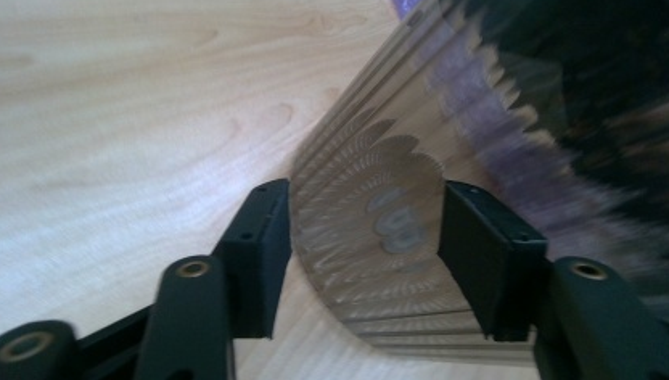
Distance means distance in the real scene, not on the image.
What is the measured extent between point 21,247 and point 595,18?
0.198 m

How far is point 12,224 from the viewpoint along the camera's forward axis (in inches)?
5.06

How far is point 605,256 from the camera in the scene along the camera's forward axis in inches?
3.20

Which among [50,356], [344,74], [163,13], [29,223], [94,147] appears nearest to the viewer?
[50,356]

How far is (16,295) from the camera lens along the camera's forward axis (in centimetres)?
12.2

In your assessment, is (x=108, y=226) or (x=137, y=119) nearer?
(x=108, y=226)

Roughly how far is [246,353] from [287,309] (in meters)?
0.027

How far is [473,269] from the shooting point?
8.4cm

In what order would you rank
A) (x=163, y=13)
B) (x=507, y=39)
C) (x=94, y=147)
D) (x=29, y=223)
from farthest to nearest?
(x=163, y=13), (x=94, y=147), (x=29, y=223), (x=507, y=39)

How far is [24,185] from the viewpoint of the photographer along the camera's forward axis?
13.5 cm

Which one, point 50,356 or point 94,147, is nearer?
point 50,356

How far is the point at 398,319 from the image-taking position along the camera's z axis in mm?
161

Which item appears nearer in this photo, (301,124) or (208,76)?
(208,76)

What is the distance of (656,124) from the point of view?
0.081m

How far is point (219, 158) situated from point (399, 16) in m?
0.278

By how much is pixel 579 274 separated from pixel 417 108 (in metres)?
0.065

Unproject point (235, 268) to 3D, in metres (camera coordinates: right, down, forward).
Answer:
(-0.021, 0.016, 0.073)

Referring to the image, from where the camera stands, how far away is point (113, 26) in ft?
0.596

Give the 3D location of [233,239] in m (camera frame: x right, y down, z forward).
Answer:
(-0.021, 0.010, 0.072)

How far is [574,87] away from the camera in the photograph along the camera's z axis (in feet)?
0.312

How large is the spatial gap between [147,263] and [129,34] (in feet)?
0.407

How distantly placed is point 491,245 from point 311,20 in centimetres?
25.7

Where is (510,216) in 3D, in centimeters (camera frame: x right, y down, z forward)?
(4.1, 0.6, 8.0)
